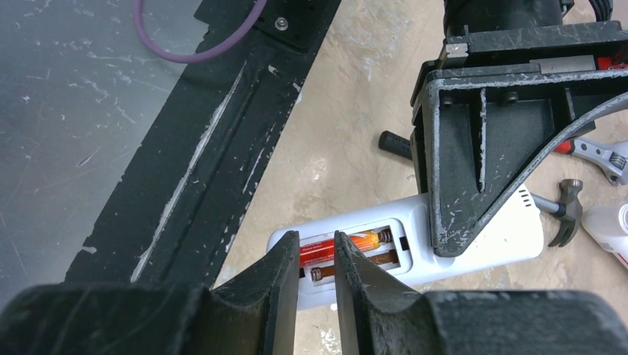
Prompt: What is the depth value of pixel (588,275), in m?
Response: Pixel (588,275) appears at a camera distance of 0.352 metres.

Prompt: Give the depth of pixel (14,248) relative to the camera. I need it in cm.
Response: The distance from the camera to pixel (14,248) is 25.8 centimetres.

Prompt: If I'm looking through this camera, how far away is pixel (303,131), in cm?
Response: From where the picture was taken, pixel (303,131) is about 32.3 centimetres away.

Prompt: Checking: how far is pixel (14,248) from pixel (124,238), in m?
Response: Taking depth into account, pixel (14,248) and pixel (124,238) are 0.079 metres apart.

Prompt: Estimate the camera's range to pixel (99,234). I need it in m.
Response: Pixel (99,234) sits 0.271 metres from the camera.

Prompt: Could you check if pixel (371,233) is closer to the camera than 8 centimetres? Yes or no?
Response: No

